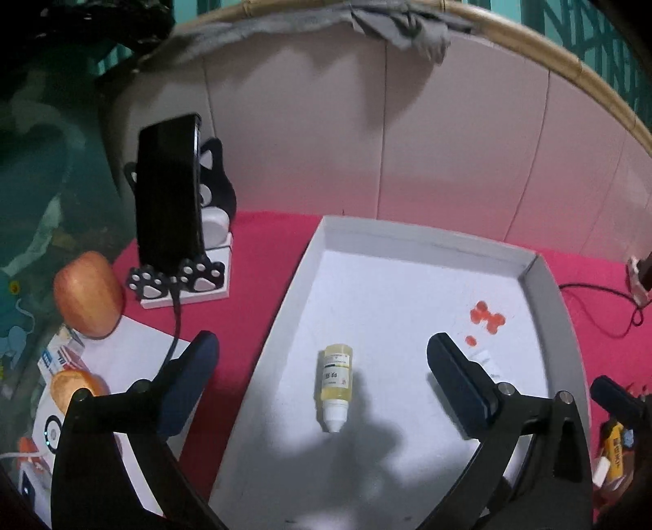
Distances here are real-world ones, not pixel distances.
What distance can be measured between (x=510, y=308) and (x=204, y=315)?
0.30m

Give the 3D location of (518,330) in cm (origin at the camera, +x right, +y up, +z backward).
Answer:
(19.1, -6.1, -18.5)

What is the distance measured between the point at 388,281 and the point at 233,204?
184 mm

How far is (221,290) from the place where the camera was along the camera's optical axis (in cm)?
21.9

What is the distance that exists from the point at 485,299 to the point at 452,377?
173 mm

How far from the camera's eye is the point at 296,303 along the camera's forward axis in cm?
19.4

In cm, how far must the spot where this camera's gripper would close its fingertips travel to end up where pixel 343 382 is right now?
4.5

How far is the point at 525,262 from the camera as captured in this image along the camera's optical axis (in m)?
0.21

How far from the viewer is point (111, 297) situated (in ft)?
0.60

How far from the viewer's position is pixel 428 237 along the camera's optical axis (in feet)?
0.77

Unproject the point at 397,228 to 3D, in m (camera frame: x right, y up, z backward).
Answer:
(0.072, 0.038, -0.236)

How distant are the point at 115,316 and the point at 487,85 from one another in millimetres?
451

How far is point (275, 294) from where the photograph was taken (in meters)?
0.23

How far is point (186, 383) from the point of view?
7.8 cm

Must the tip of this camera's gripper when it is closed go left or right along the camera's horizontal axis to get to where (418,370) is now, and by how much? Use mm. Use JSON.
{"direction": "right", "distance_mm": 73}

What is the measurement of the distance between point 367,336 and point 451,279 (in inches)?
4.42

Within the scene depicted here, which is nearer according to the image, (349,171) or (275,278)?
(275,278)

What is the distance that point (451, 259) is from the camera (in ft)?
0.79

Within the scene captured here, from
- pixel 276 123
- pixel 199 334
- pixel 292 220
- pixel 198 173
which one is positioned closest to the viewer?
pixel 199 334

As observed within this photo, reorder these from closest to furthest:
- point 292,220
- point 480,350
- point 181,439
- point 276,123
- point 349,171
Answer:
point 181,439 → point 480,350 → point 276,123 → point 349,171 → point 292,220

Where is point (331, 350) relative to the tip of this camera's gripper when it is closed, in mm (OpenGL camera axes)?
(6, -22, -37)

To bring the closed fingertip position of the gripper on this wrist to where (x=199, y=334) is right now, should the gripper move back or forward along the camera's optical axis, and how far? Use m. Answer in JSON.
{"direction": "back", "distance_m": 0.029}

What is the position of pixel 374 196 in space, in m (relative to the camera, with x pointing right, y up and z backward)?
(0.061, 0.084, -0.286)

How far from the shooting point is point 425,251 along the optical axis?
9.58 inches

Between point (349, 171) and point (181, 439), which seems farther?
point (349, 171)

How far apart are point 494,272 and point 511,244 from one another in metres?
0.11

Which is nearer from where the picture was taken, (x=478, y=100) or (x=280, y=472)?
(x=280, y=472)
